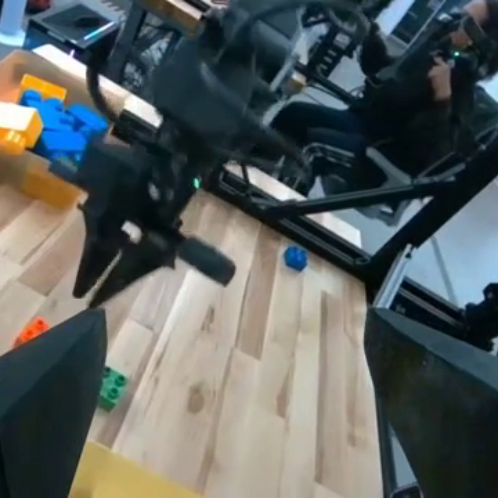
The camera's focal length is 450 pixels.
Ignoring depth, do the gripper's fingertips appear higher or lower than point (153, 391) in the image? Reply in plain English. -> The gripper's fingertips are higher in the image.
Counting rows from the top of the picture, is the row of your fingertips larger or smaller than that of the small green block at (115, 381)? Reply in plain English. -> The row number is smaller for the fingertips.
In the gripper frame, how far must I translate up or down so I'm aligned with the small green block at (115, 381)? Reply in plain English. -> It's 0.215 m down.
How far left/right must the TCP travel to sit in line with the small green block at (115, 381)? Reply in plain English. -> 0.094 m to the left to line up with the small green block at (115, 381).
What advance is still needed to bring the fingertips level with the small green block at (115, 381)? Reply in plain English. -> Close to 0.277 m.
